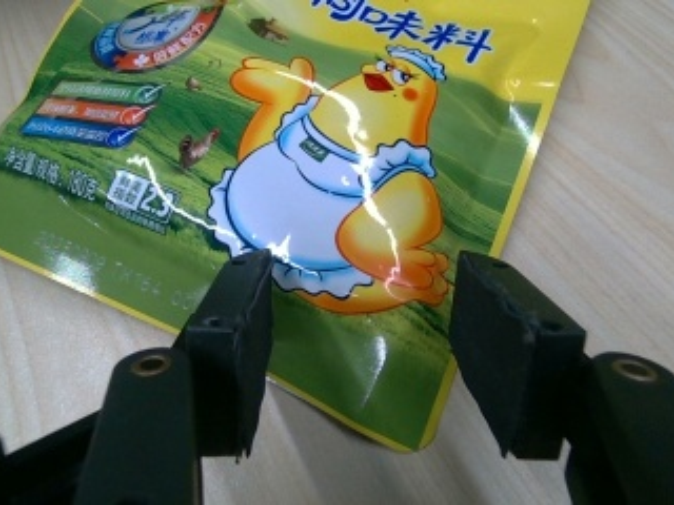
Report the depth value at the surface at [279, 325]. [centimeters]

9.3 centimeters.

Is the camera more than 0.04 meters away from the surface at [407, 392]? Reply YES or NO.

YES.

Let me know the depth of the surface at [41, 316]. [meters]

0.116 meters.

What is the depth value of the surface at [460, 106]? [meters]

0.124 meters.

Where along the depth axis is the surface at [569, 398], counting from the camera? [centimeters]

6.6 centimeters.

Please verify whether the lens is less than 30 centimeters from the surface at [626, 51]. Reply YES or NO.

YES.

